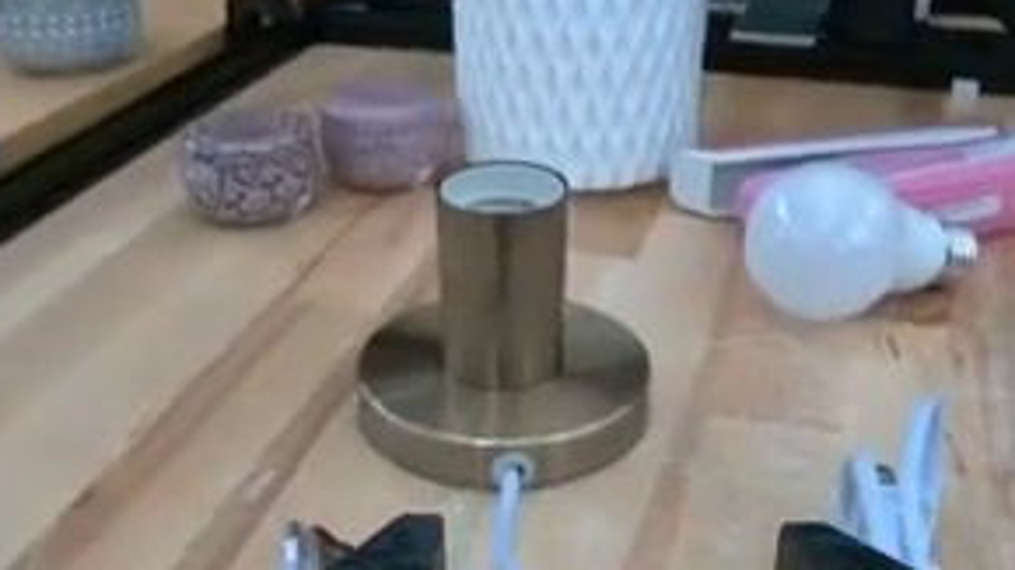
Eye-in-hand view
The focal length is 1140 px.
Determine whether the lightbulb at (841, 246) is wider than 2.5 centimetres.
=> Yes
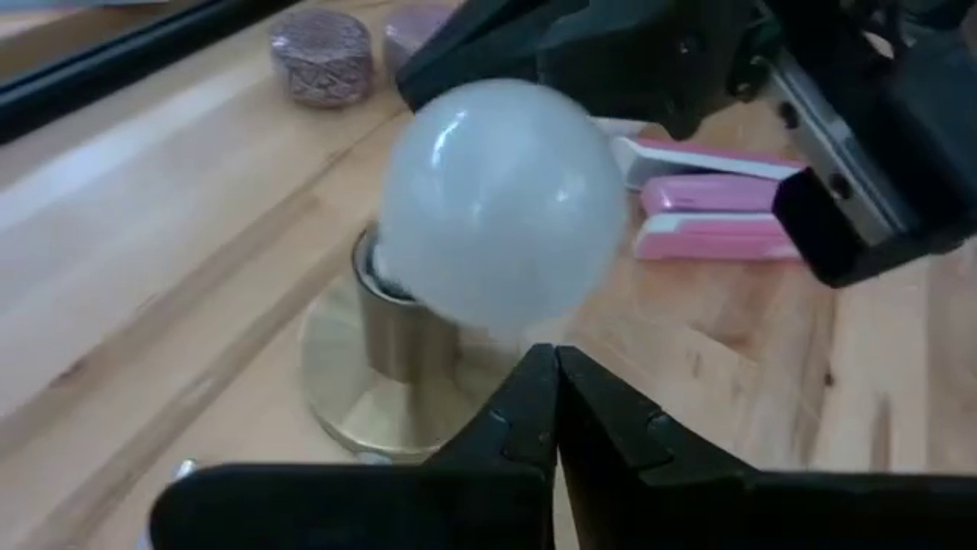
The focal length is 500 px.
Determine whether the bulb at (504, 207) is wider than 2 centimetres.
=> Yes
